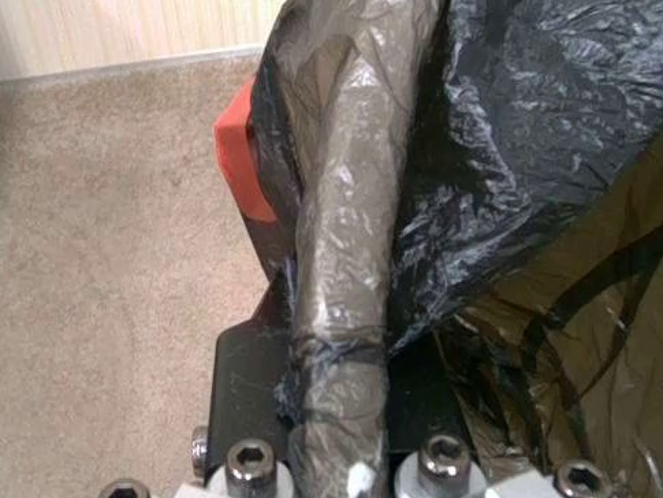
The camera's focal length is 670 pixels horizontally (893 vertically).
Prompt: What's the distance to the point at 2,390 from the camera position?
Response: 668mm

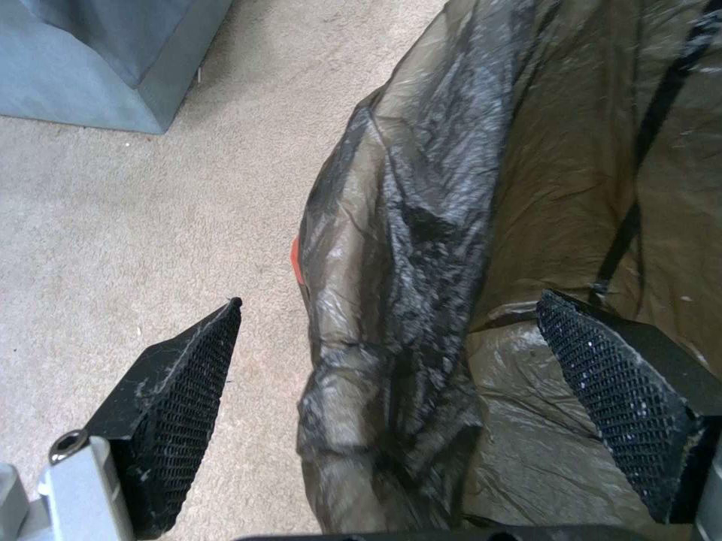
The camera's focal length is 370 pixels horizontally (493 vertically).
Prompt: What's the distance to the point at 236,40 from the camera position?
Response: 597mm

